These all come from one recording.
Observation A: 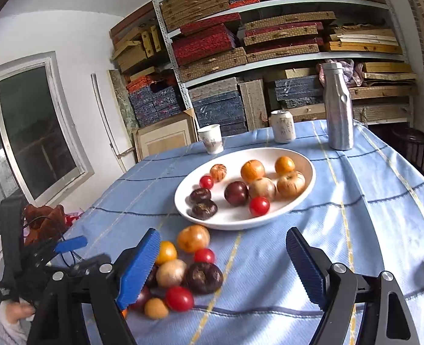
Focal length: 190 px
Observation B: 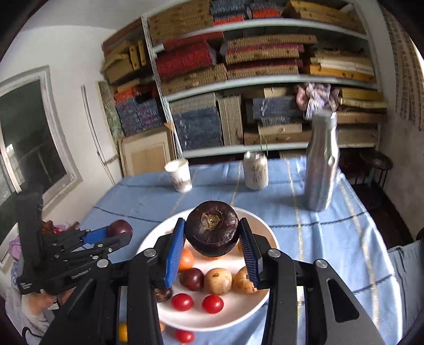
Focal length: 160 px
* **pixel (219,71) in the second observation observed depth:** 99.6 centimeters
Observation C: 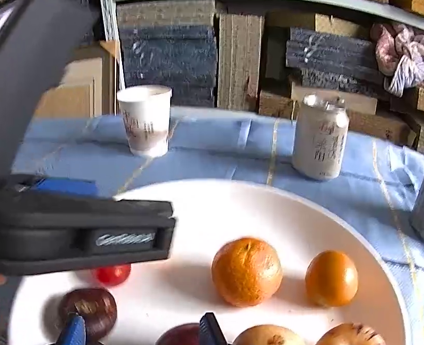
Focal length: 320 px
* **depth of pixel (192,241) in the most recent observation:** 26.0 centimeters
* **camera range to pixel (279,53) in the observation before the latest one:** 79.3 centimeters
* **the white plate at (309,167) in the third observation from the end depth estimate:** 29.4 centimeters
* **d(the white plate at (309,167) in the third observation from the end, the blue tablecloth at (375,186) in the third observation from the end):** 12.9 centimeters
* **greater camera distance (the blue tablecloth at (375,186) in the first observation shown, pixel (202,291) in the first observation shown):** the blue tablecloth at (375,186) in the first observation shown
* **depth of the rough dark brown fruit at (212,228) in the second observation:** 11.1 centimeters
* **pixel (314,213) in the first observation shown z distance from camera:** 23.9 centimeters
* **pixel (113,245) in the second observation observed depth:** 16.0 centimeters
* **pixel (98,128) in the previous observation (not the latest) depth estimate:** 122.9 centimeters
